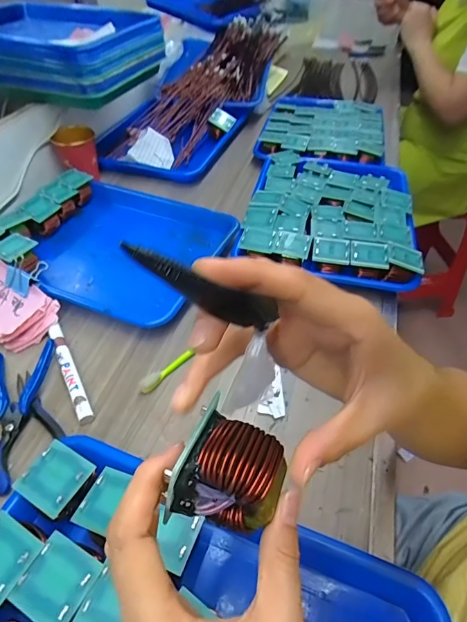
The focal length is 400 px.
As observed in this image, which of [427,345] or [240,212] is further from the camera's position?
[427,345]

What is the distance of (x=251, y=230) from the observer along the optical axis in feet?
1.81

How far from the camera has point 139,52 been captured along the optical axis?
707 mm

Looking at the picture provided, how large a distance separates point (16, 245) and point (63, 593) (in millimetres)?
419

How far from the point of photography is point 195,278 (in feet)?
0.44

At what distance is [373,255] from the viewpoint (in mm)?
506

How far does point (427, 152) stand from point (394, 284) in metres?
0.83

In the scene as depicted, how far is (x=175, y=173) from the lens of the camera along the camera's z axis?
2.414 ft

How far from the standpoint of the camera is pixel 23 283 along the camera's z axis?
1.575 feet

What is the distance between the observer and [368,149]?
75.2 centimetres

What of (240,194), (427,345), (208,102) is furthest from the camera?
(427,345)

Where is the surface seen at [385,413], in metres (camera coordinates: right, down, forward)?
(0.066, 0.045, 0.172)

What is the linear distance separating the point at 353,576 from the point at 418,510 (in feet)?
0.71

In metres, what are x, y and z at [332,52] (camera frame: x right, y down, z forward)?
(0.402, -1.045, 1.604)

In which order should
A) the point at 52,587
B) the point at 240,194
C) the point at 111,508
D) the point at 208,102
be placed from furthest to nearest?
1. the point at 208,102
2. the point at 240,194
3. the point at 111,508
4. the point at 52,587

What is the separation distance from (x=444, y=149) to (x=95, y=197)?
0.93 m

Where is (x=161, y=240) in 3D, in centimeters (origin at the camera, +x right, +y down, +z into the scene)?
(-11.3, -11.1, 62.1)

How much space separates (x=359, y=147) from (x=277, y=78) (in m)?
0.74

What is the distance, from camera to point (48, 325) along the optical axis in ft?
1.53

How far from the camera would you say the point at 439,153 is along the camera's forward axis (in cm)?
110.1

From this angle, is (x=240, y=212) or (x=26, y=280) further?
(x=240, y=212)

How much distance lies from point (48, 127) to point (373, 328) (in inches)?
29.01

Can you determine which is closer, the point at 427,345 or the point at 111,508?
the point at 111,508
